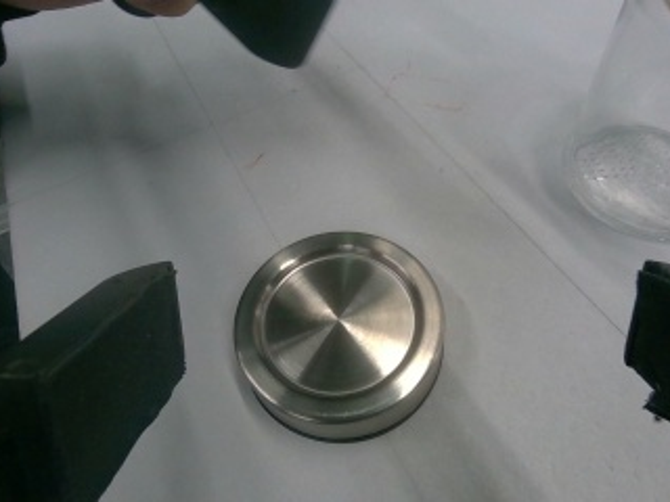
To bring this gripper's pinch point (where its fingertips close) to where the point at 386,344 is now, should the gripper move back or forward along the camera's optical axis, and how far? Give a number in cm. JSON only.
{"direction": "forward", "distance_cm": 3.7}

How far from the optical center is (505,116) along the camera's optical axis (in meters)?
0.231

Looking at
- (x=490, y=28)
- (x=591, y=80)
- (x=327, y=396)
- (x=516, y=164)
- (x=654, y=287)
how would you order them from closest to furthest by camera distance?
(x=654, y=287), (x=327, y=396), (x=516, y=164), (x=591, y=80), (x=490, y=28)

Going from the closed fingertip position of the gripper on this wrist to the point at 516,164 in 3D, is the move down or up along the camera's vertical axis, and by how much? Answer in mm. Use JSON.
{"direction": "up", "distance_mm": 48}

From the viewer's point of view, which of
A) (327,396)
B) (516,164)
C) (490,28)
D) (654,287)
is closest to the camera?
(654,287)

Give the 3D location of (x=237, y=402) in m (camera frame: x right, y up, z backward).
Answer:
(-0.034, -0.053, -0.162)

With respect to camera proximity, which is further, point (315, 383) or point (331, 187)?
point (331, 187)

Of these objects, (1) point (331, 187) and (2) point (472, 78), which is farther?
(2) point (472, 78)

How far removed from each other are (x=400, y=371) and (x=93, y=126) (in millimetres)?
221

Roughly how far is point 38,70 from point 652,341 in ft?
1.152

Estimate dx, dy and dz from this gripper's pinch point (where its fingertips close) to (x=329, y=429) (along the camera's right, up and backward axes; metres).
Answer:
(-0.017, -0.049, -0.029)

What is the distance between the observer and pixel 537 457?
5.50 inches

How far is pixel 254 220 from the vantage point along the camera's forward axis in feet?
0.683

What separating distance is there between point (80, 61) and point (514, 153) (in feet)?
0.889

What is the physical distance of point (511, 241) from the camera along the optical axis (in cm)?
18.7

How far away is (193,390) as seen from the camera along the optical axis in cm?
16.6

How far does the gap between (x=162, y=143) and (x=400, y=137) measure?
0.412 ft

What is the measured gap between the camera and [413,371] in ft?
0.464

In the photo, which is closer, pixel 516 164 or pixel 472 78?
pixel 516 164

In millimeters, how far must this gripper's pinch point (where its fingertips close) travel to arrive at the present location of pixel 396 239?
83

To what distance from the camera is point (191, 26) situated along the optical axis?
310 mm

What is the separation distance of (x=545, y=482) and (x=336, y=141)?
0.172 meters

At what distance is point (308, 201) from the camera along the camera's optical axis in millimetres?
211

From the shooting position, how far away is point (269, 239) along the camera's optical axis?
201 millimetres

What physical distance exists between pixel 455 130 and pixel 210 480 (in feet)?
0.614

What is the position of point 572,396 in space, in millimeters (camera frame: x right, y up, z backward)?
(80, -49, -148)

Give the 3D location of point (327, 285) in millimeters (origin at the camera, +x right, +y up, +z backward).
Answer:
(-2, -12, -164)
